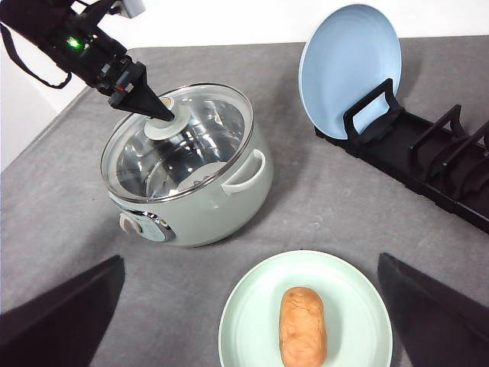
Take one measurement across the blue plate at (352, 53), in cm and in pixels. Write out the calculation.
True size ≈ 18.6 cm
Edge pixels: (305, 106), (392, 27)
Size in pixels = √((392 − 305)² + (106 − 27)²) = 118 px
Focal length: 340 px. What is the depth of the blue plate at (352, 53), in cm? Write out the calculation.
Distance from the camera = focal length × true size ÷ size in pixels = 340 × 18.6 ÷ 118 = 53.6 cm
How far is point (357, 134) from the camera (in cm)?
55.4
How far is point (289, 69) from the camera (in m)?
0.769
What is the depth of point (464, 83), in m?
0.600
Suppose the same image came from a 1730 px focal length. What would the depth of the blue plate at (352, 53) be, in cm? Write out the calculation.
Distance from the camera = focal length × true size ÷ size in pixels = 1730 × 18.6 ÷ 118 = 272.7 cm
